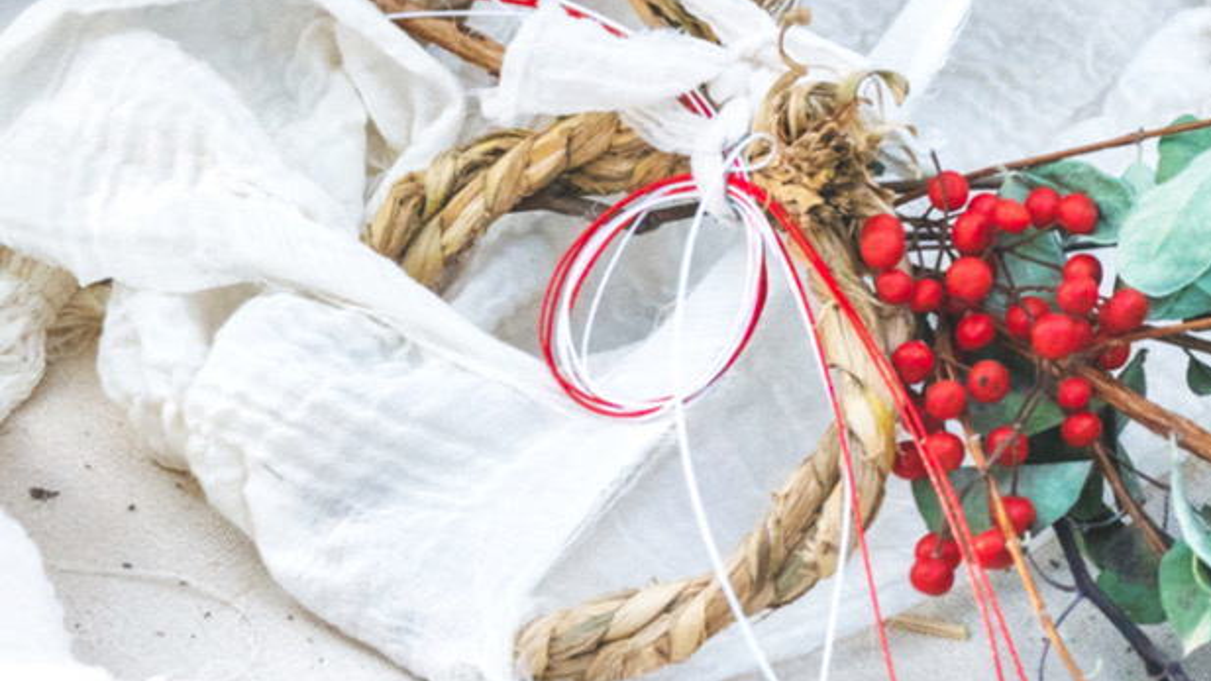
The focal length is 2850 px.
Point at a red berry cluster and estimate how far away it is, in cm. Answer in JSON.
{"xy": [980, 322], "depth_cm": 77.3}
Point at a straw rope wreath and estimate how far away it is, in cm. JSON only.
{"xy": [625, 167], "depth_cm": 84.2}
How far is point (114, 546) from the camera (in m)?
0.84
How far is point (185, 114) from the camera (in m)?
0.83
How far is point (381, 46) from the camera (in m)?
0.86
